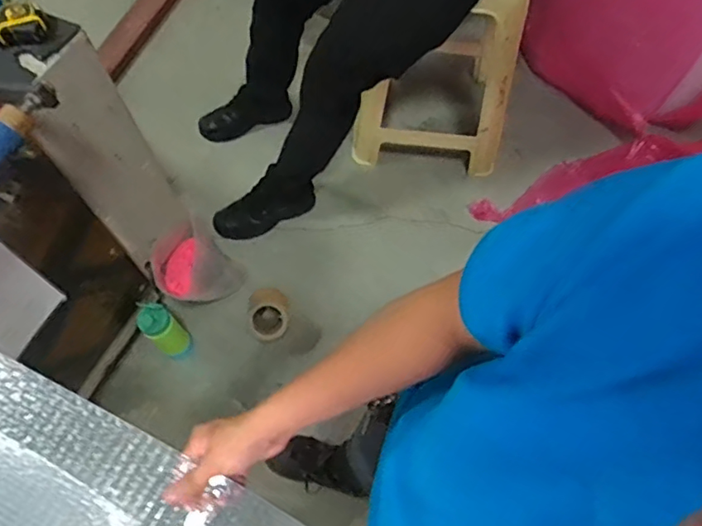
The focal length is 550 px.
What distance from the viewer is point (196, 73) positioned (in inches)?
65.02

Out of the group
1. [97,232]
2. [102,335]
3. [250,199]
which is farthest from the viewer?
[250,199]

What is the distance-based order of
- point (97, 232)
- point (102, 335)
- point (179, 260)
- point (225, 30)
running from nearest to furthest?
point (97, 232) < point (102, 335) < point (179, 260) < point (225, 30)

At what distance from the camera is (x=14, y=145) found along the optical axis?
650 mm

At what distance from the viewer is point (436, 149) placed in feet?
5.236

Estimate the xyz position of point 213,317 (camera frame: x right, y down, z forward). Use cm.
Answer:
(-35.6, 14.3, 144.1)

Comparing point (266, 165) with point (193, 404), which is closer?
point (193, 404)

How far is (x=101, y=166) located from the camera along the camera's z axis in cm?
98.5

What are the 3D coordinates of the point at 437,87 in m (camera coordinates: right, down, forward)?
(0.286, -0.582, 1.834)

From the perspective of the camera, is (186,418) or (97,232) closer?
(97,232)

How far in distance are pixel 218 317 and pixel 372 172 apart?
62.3 centimetres

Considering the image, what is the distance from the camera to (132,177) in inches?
43.16

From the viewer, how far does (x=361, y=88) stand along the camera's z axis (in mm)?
1249

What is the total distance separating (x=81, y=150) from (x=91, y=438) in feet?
1.878

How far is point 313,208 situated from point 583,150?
0.863 meters

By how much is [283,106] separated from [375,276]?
617mm

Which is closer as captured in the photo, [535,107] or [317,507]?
[317,507]

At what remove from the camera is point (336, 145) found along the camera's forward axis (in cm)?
141.3

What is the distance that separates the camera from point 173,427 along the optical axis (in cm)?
130.1

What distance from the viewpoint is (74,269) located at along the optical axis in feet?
3.279

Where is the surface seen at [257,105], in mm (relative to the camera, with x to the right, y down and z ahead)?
(-288, -484, 1701)

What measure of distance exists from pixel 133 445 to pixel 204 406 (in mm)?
850

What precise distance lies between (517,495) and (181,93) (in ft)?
5.318
